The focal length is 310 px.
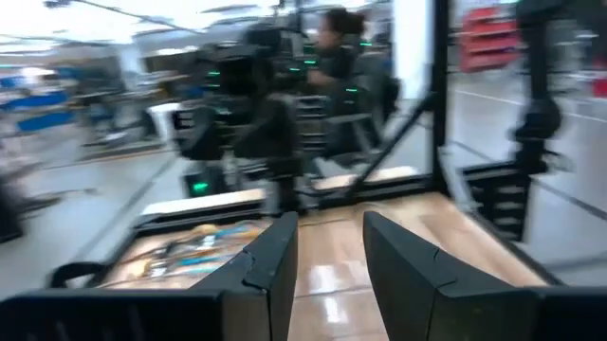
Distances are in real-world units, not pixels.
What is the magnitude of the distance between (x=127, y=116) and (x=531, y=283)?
18.473 ft

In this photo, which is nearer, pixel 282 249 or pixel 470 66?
pixel 282 249

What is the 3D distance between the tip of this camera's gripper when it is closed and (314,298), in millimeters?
404

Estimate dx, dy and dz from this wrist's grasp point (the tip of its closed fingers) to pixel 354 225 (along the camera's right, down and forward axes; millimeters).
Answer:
(93, 93, 542)

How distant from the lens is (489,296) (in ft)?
0.150

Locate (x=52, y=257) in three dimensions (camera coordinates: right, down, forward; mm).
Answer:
(-1934, 645, 2323)

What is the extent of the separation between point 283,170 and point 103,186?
3.764 metres

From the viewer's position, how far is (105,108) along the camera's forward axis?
4.824 m

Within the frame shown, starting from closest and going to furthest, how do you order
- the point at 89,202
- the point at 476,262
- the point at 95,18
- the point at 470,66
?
the point at 476,262
the point at 89,202
the point at 95,18
the point at 470,66

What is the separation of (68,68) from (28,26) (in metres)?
0.641

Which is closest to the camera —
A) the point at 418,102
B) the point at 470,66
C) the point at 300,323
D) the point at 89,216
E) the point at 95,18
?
the point at 300,323

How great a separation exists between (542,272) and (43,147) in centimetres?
610.9

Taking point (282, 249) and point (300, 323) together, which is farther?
point (300, 323)

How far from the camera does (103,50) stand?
15.098 feet

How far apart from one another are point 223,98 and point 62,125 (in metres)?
5.764

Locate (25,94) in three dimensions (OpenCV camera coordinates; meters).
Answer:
(-4.106, -1.155, 4.452)

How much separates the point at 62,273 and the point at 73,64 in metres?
5.301

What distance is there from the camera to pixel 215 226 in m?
0.720

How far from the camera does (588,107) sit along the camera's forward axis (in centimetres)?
371.1

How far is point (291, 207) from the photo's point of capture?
712 millimetres

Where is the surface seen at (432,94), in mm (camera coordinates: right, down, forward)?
(272, -168, 653)

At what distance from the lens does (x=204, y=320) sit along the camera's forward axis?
3.6 centimetres

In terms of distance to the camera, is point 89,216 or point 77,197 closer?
point 89,216

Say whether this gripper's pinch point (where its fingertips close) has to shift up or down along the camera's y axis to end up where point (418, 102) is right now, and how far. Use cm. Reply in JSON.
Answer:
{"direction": "up", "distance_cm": 17.2}

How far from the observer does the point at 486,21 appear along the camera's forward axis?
5.441m

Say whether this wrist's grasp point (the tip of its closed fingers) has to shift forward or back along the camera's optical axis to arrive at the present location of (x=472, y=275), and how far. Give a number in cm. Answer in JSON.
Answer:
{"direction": "back", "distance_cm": 4.7}

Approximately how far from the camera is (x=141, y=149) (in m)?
4.939
